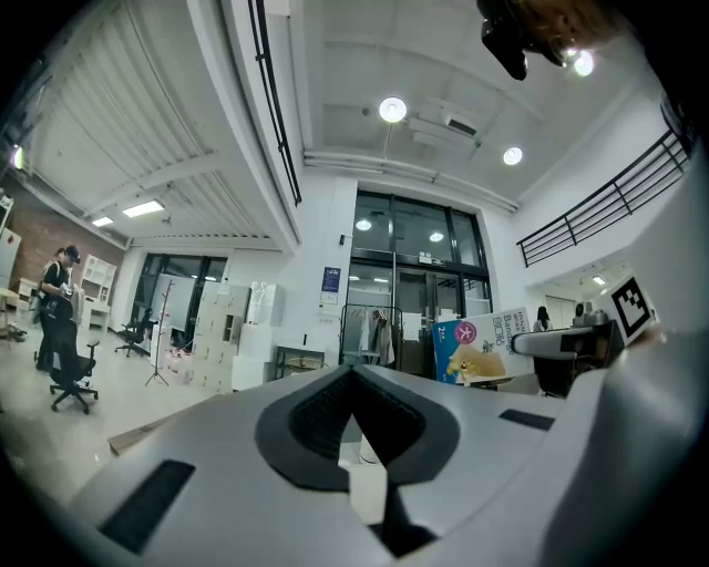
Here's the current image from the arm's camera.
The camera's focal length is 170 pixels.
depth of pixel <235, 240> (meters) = 2.8
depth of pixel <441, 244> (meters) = 3.6
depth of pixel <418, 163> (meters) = 3.5
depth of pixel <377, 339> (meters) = 2.7
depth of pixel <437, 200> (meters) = 3.7
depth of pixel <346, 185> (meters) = 3.5
